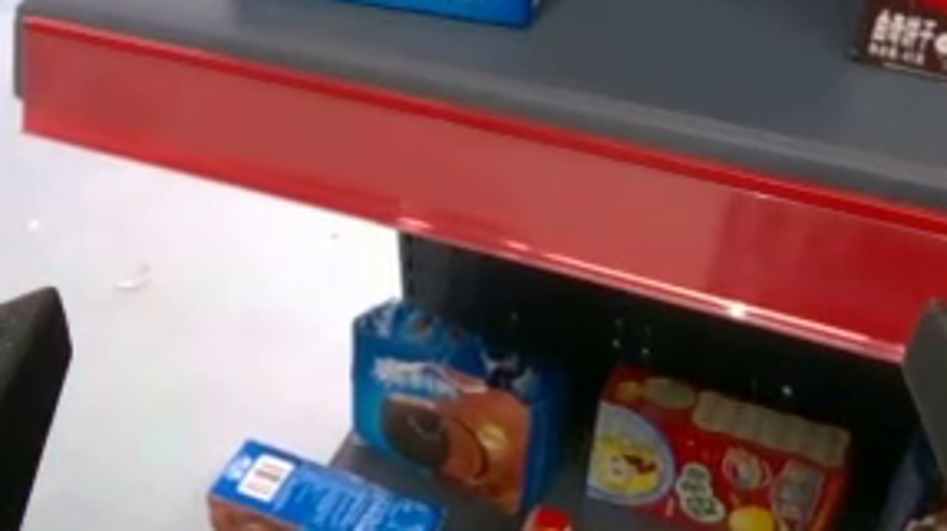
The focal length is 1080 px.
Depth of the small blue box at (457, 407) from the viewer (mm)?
664 mm
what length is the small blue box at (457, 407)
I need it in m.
0.141 m
